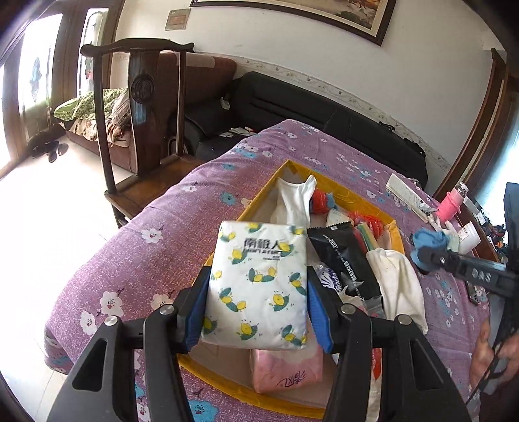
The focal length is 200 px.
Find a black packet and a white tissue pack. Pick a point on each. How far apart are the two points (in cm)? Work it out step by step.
Black packet: pixel (343, 256), depth ≈ 20.5 cm
White tissue pack: pixel (259, 282), depth ≈ 10.1 cm
Gap across the image ≈ 9.5 cm
Depth gap = 20.5 - 10.1 = 10.4 cm
Straight-line distance = √(gap across the image² + depth gap²) = √(9.5² + 10.4²) = 14.1 cm
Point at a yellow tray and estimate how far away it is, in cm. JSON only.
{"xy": [256, 201], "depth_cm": 22.5}
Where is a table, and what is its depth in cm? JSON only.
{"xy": [155, 246], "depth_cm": 17.9}
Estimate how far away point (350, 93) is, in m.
1.343
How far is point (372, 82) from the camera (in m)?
1.209
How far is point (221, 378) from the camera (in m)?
0.108
